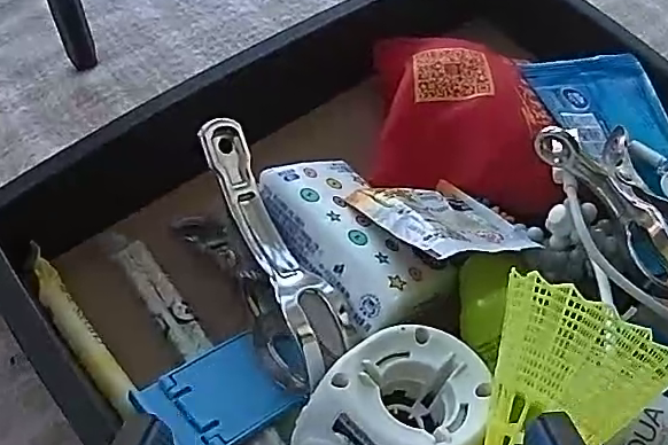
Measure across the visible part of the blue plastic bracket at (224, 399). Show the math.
Physical span: about 3.6 cm
Edges: (196, 356), (250, 438)
Apparent span = sqrt((250 - 196)^2 + (438 - 356)^2) = 98 px
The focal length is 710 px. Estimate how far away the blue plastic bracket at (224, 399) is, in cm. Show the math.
Distance = focal length * physical span / apparent span = 710 * 3.6 / 98 = 26.1 cm
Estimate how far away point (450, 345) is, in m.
0.22
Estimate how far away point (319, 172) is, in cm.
27.7
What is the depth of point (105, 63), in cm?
35.9
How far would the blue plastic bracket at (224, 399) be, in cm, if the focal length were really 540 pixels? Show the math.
Distance = focal length * physical span / apparent span = 540 * 3.6 / 98 = 19.8 cm
